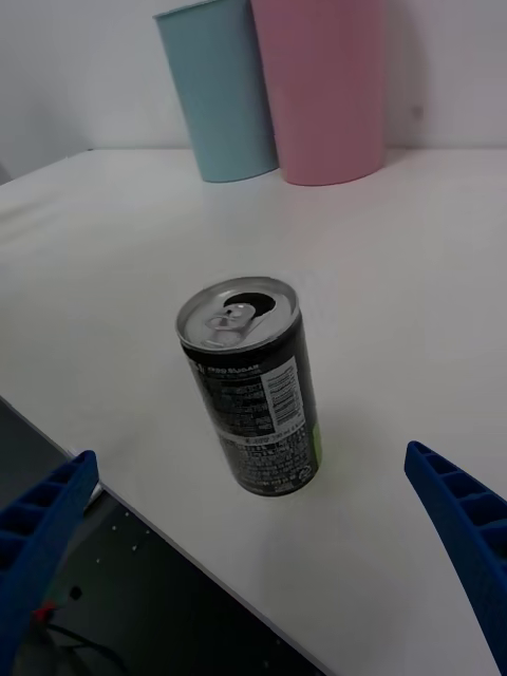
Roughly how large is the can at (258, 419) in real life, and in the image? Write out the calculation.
True size ≈ 11.2 cm
Edges: (230, 279), (274, 496)
Size in pixels = √((274 - 230)² + (496 - 279)²) = 221 px
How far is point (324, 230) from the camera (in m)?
0.448
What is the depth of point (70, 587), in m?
0.808
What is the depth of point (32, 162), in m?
1.365
